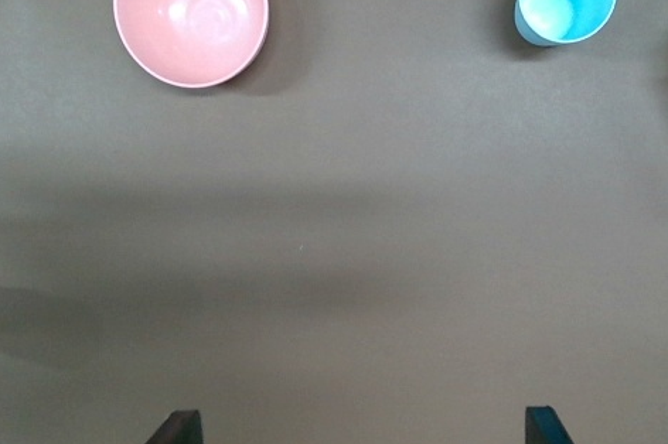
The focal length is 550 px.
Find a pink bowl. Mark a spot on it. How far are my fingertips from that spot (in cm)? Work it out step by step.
Where the fingertips would meet: pixel (366, 415), depth ≈ 16.4 cm
Pink bowl: pixel (190, 4), depth ≈ 49.8 cm
Ahead = object depth - fingertip depth = 49.8 - 16.4 = 33.4 cm
Right of the fingertips ≈ -18.3 cm
Down from the fingertips ≈ -25.3 cm
Straight-line distance = √(ahead² + right² + down²) = √(33.4² + (-18.3)² + (-25.3)²) = 45.7 cm
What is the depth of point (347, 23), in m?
0.51
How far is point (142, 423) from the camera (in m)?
0.58
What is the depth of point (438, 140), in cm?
52.5
